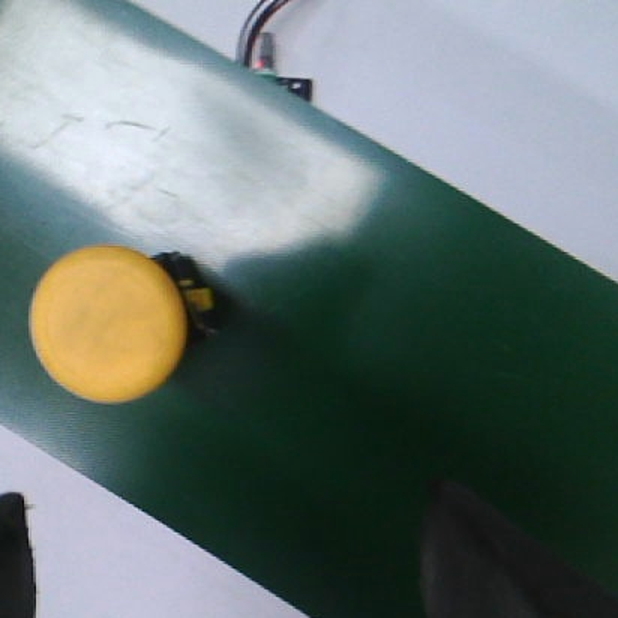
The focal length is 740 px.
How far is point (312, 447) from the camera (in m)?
0.251
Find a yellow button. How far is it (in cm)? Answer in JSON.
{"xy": [110, 323], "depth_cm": 17.5}
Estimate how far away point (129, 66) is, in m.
0.245
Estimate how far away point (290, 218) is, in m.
0.245
